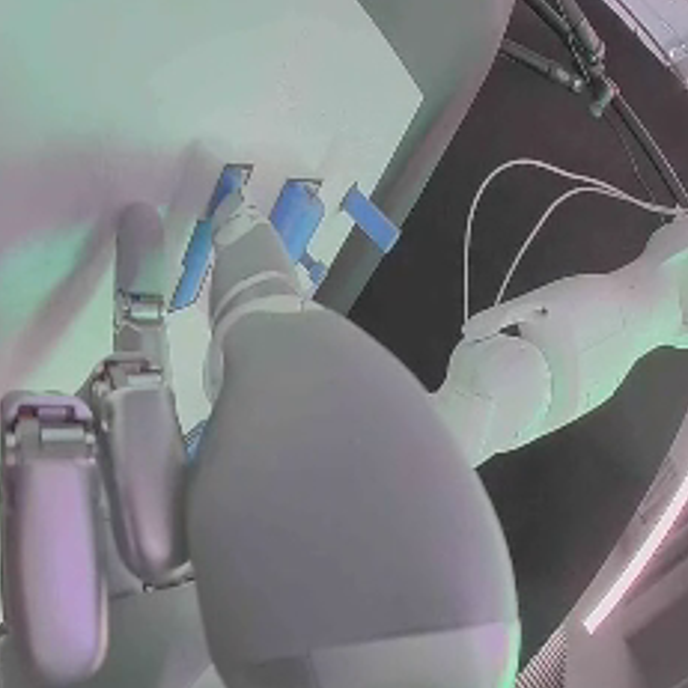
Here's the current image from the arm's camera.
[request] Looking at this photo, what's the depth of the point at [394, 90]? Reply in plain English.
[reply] Its depth is about 10.3 in.
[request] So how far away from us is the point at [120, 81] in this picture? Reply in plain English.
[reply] Looks like 3.1 in.
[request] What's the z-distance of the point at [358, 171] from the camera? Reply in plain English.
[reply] The depth is 11.2 in.
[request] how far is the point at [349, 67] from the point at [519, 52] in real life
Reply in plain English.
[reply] approx 25.3 in
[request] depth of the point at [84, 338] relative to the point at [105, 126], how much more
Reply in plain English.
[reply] Approximately 1.5 in.
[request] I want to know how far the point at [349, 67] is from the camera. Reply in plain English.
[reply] Depth: 7.2 in.
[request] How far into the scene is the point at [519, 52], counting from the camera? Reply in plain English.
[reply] About 25.5 in from the camera.
